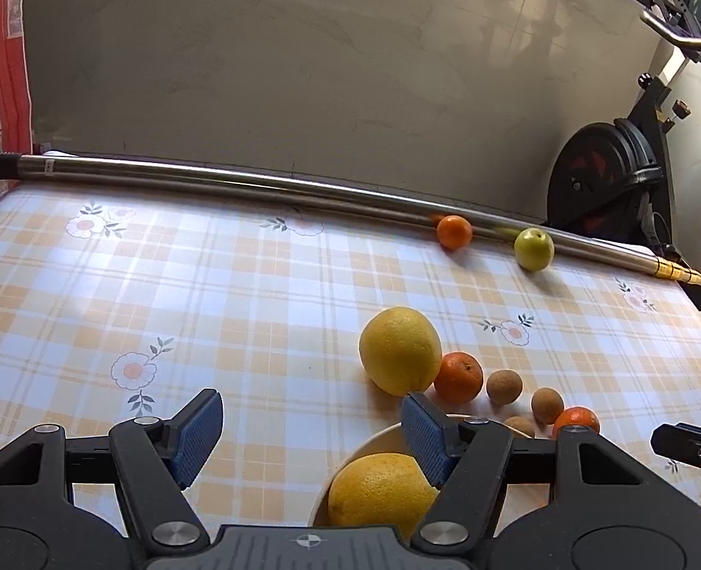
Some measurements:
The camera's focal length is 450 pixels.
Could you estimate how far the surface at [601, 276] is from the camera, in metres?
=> Approximately 0.528m.
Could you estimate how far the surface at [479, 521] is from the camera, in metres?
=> Approximately 0.062m.
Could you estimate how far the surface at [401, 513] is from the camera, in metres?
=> Approximately 0.199m.
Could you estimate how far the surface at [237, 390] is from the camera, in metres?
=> Approximately 0.289m.
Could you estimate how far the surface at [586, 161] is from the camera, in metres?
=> Approximately 1.295m.
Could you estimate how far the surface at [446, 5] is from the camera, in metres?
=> Approximately 1.173m.
